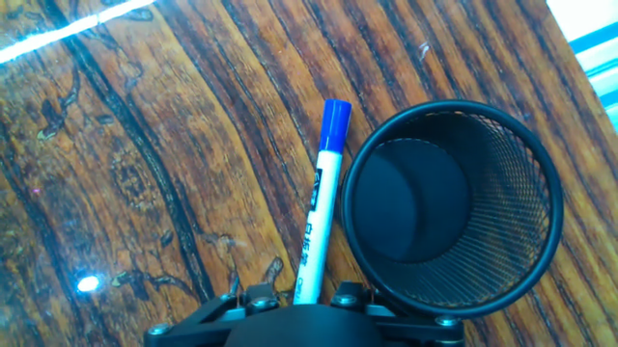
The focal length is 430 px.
please estimate depth for the surface at (x=586, y=171)
In cm, please. Roughly is fine.
28 cm
Need depth of the surface at (x=472, y=324) from the camera. In cm, please. Roughly is fine.
27 cm
Give me the difference in range between the surface at (x=319, y=93) and the surface at (x=530, y=261), the first being farther. In cm, please. Roughly is fine.
9 cm
Can you tell how far the surface at (x=391, y=255) is from the camera? In cm, please. Roughly is fine.
27 cm
How much distance separates the camera from the surface at (x=74, y=306)? In cm, please. Roughly is fine.
28 cm
Estimate, in the real 3D scene, the distance from the surface at (x=472, y=324) to the surface at (x=586, y=171). In cm, please. Roughly is fine.
12 cm
camera to the surface at (x=510, y=28) distance pls
In cm, please. Roughly is fine.
28 cm
